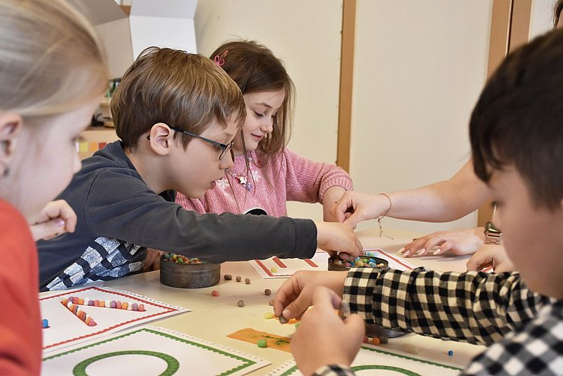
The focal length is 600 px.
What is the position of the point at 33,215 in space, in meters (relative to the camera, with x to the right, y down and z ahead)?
(-0.29, 0.03, 0.69)

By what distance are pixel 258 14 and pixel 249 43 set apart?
165cm

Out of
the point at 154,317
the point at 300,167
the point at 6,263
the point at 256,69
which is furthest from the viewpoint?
the point at 300,167

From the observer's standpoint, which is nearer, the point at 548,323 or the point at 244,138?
the point at 548,323

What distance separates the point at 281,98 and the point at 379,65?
132 centimetres

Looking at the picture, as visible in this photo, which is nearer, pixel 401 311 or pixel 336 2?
pixel 401 311

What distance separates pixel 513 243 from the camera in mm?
612

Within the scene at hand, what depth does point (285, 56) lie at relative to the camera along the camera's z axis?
3389 mm

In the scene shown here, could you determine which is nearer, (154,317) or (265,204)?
(154,317)

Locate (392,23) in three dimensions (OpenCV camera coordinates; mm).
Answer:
(546, -808, 2959)

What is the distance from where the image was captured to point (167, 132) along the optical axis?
4.63 ft

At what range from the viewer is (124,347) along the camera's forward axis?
843 millimetres

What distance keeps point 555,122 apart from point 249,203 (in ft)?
4.85

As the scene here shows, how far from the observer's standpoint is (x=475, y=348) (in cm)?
89

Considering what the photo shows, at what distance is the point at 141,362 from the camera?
31.2 inches

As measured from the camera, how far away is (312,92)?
332cm

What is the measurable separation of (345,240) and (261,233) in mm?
191

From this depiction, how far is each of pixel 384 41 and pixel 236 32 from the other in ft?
3.21

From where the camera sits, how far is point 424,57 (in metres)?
2.86

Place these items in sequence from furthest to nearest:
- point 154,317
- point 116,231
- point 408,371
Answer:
point 116,231
point 154,317
point 408,371

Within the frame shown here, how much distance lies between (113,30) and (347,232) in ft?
7.68

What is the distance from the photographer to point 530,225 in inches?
23.1

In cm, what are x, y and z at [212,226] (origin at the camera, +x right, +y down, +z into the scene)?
(-13, 7, 114)
